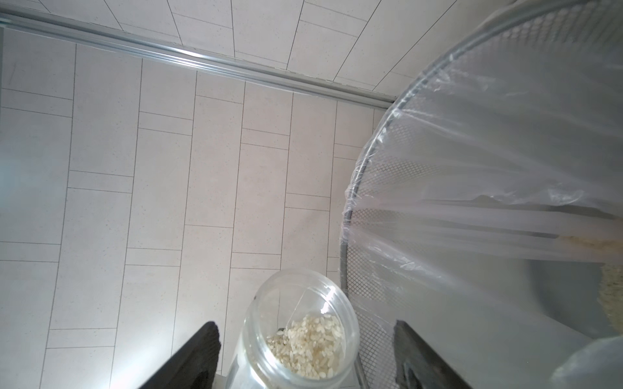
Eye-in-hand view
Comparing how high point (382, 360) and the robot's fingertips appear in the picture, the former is lower.
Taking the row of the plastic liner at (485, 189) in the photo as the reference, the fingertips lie below it.
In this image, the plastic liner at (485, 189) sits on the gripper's right.
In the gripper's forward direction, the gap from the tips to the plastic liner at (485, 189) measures 5 inches.
